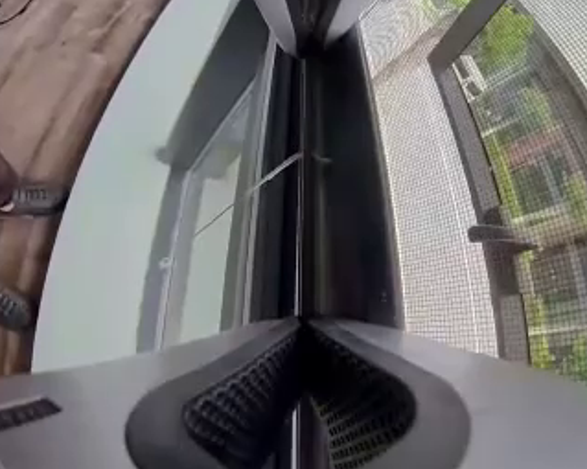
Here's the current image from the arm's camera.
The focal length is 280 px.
Estimate how far from the lens the surface at column 333, row 201 is.
[a] 9 cm
[b] 13 cm
Answer: [b]
What is the distance between the camera and the surface at column 46, row 168?
[a] 116 cm
[b] 82 cm
[c] 166 cm
Answer: [b]
What depth would a depth sensor at the camera report for the surface at column 138, row 409?
[a] 5 cm
[b] 3 cm
Answer: [a]
the surface at column 116, row 216 further than 40 cm from cam
[a] Yes
[b] No
Answer: [a]
Less than 10 cm between the lens and the surface at column 321, row 8?
[a] Yes
[b] No
Answer: [b]
What's the depth of the surface at column 376, row 183 in this frame?
[a] 22 cm
[b] 41 cm
[c] 12 cm
[d] 73 cm
Answer: [c]
Depth reading at the surface at column 328, row 144?
[a] 14 cm
[b] 20 cm
[c] 28 cm
[d] 10 cm
Answer: [a]
Estimate the real-world distance between the surface at column 328, row 144 and the surface at column 116, row 216.
[a] 185 cm
[b] 94 cm
[c] 365 cm
Answer: [b]
